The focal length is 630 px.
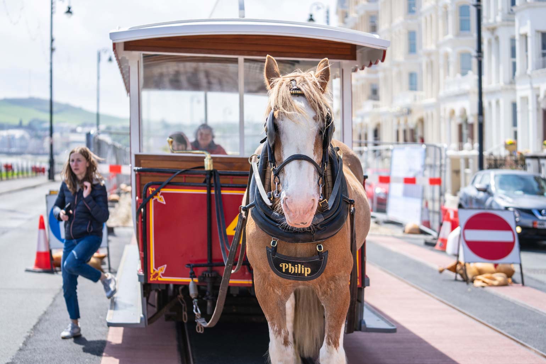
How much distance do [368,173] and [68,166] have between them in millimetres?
15415

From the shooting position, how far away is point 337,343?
4.14 m

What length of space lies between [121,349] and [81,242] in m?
1.18

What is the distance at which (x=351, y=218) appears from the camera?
4.44 metres

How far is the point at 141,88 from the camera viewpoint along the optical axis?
20.5 feet

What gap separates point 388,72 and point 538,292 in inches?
1947

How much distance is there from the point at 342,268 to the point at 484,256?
6309mm

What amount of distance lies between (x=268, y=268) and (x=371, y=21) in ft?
201

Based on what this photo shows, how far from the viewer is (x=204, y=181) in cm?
578

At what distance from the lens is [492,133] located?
34.6 meters

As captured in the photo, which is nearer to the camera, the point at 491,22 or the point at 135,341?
the point at 135,341

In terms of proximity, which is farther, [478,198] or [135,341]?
[478,198]

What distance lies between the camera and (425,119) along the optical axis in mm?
47312

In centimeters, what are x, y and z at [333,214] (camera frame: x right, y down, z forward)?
(38, 21, 404)

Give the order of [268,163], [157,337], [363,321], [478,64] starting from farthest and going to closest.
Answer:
1. [478,64]
2. [157,337]
3. [363,321]
4. [268,163]

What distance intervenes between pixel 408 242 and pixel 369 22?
50.8m

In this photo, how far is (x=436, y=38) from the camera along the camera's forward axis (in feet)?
146

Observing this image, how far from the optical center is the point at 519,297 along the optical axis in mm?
8875

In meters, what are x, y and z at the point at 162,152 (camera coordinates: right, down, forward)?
(-1.13, -0.30, 6.47)

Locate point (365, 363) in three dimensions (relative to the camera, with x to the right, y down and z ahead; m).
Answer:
(0.86, 1.70, 5.90)

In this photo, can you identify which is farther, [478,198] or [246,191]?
[478,198]

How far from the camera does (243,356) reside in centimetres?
615

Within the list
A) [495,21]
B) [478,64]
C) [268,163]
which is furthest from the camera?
[495,21]
